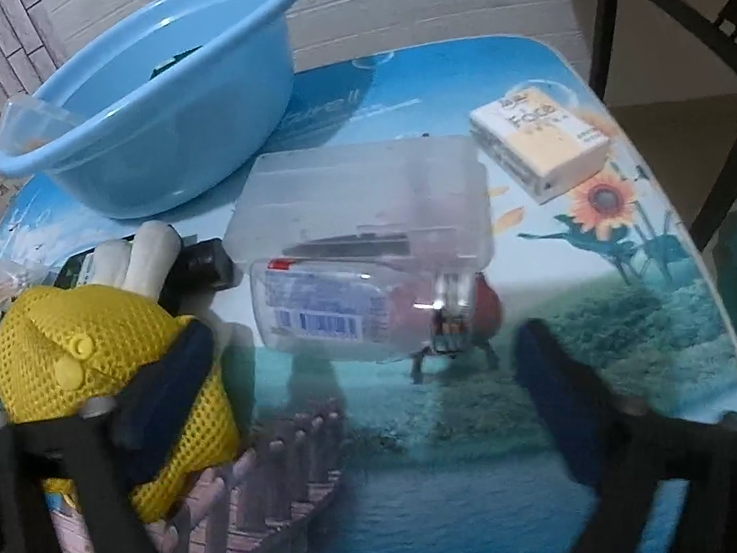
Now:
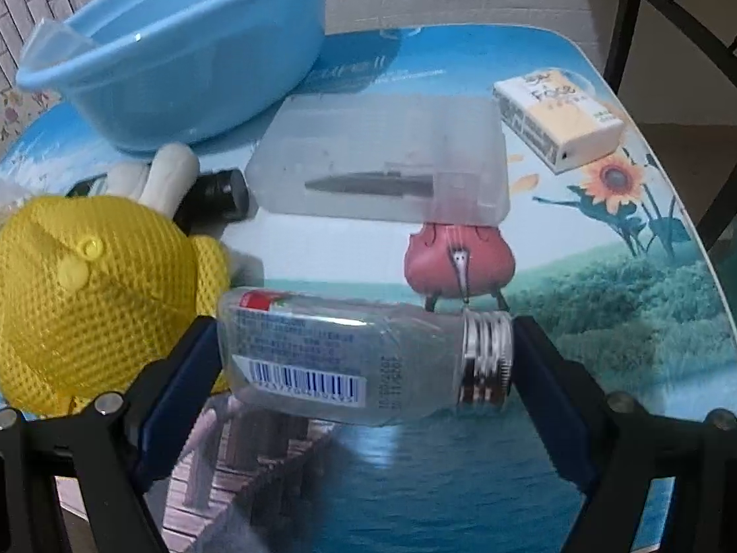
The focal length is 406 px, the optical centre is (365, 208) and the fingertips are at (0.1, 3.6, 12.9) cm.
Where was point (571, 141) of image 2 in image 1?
[554, 169]
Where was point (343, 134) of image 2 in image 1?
[315, 195]
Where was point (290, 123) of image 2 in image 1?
[262, 187]
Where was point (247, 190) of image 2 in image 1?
[229, 259]
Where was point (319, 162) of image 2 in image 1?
[291, 230]
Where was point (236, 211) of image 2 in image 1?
[221, 280]
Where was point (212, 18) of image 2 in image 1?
[178, 84]
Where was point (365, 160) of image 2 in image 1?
[337, 224]
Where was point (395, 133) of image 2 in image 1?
[367, 189]
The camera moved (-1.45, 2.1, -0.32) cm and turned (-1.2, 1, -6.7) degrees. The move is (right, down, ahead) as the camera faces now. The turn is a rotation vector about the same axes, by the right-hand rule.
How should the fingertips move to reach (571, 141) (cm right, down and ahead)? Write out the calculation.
Same point in image 1: (554, 169)
Lens distortion: too large to triangulate
Estimated depth ≈ 17.3 cm
Right of the camera ≈ 9.8 cm
Down from the camera ≈ -3.2 cm
Offset = (right, down, depth) - fingertips = (9.8, -3.2, 17.3) - (0.1, 3.6, 12.9) = (9.7, -6.8, 4.4) cm
Between the fingers? no
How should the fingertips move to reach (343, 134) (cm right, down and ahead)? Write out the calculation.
Same point in image 1: (315, 195)
Lens distortion: small
Without the rotation = (315, 195) rotated by (1.2, -1, 6.7) degrees = (310, 180)
Parallax in y = 180 - 134 = 46 px
Pixels from centre = 180 - 208 = -28 px
Depth = (focal length × move down - pixels from centre × move ahead) / parallax = (406 × 2.1 - (-28) × (-0.32)) / 46 = (852.6 - 8.96) / 46 = 843.64 / 46 = 18.3 cm
Right of the camera = (x - centre x) × depth / focal length = (343 - 365) × 18.3 / 406 = -1.0 cm
Down from the camera = (y - centre y) × depth / focal length = (134 - 208) × 18.3 / 406 = -3.3 cm
Offset = (right, down, depth) - fingertips = (-1.0, -3.3, 18.3) - (0.1, 3.6, 12.9) = (-1.1, -6.9, 5.4) cm
Between the fingers? no
